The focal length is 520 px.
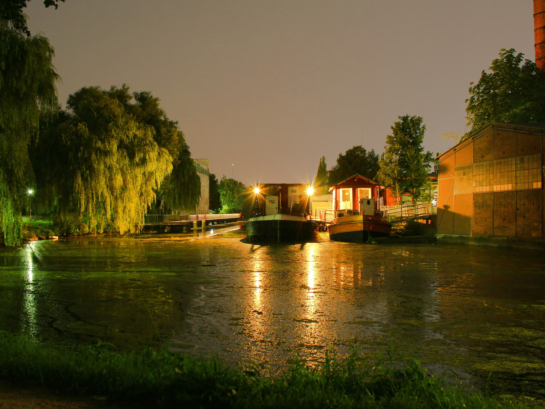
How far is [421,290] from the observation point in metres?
12.9

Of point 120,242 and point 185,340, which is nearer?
point 185,340

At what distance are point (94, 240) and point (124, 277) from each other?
18079 millimetres

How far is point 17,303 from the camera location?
1041 centimetres

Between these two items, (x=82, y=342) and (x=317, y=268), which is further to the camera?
(x=317, y=268)

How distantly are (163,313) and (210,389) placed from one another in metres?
5.65

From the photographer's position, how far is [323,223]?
5014 cm

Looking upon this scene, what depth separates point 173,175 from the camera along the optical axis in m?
45.6

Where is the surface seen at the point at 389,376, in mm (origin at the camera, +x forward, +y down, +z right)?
(4861, 1582, 1069)

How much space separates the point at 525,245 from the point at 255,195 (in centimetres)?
2701

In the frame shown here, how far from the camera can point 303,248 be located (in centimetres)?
2884

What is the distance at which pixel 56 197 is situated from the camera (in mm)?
32169

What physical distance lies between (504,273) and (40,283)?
1359cm

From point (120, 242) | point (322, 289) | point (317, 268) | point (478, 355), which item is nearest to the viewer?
point (478, 355)

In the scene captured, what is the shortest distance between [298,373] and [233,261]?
16105 millimetres

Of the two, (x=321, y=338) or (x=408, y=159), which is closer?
(x=321, y=338)

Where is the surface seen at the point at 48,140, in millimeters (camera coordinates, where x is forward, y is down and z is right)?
(31630, -3885, -13736)

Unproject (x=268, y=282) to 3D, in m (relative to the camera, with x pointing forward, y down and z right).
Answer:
(14.29, 2.14, -0.10)

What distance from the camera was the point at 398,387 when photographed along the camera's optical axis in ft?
15.3

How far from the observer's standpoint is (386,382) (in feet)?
15.4

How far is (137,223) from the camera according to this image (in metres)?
35.3

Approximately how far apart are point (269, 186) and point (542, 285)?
52.3 metres

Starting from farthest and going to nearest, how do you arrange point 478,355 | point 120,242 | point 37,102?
point 120,242 → point 37,102 → point 478,355
